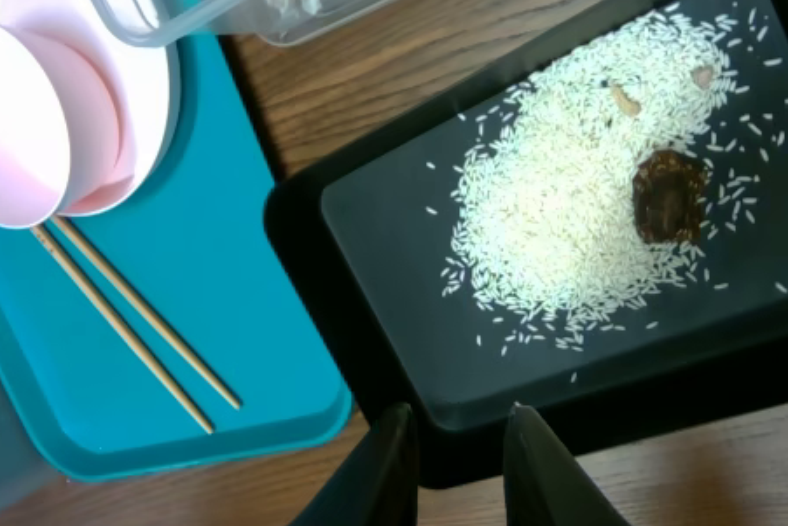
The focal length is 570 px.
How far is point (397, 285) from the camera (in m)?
0.325
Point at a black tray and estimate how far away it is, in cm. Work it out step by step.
Location: (748, 352)
Edges: (525, 46), (676, 426)
Apparent span = √((676 - 525)² + (426 - 46)²) = 409 px
Real span ≈ 19.3 cm
Distance from the camera = focal length × real span / apparent span = 570 × 19.3 / 409 = 26.9 cm
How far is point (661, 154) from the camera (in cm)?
26.4
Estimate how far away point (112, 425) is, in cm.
42.9
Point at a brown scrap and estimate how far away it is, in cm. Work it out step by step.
Location: (670, 177)
Edges: (670, 151), (670, 242)
Apparent span = 242 - 151 = 91 px
Real span ≈ 4.3 cm
Distance from the camera = focal length × real span / apparent span = 570 × 4.3 / 91 = 26.9 cm
